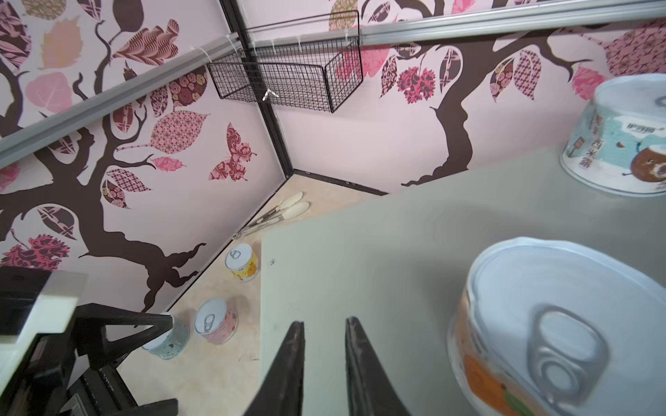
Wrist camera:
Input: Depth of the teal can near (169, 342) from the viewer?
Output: Around 51.0 centimetres.
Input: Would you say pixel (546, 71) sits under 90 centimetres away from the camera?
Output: Yes.
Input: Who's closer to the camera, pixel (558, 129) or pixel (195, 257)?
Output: The closer one is pixel (558, 129).
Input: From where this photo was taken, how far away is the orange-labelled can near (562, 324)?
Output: Depth: 9.4 centimetres.
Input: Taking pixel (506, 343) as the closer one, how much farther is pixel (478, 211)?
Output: About 11.7 centimetres further away.
